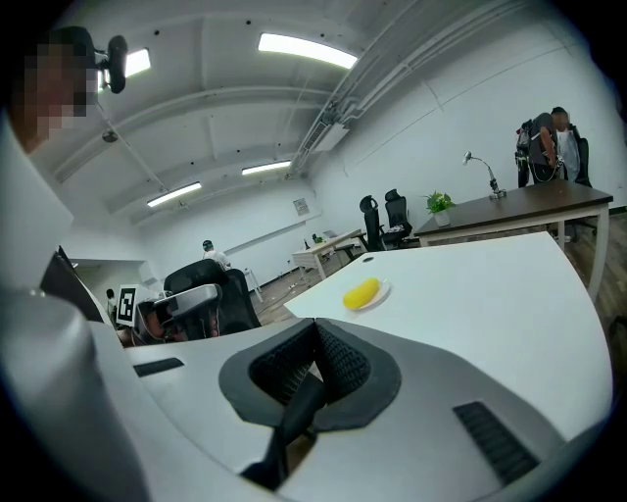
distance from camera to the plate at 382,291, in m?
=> 0.43m
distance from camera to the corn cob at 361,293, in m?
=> 0.42m
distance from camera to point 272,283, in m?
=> 4.35m
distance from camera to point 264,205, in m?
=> 4.55m
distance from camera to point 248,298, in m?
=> 0.80m
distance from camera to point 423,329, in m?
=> 0.24m
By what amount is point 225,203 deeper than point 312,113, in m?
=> 1.44m
